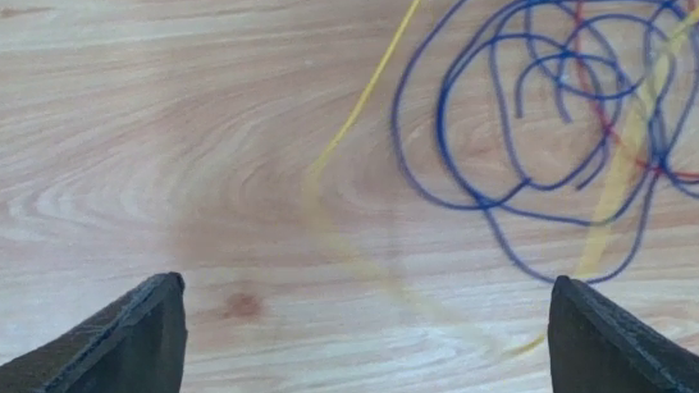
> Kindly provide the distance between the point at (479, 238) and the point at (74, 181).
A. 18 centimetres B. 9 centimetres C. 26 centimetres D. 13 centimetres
A
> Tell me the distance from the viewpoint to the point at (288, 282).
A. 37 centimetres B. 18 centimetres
A
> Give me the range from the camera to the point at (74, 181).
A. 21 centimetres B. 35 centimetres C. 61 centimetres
B
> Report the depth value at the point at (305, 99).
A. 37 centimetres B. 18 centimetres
A
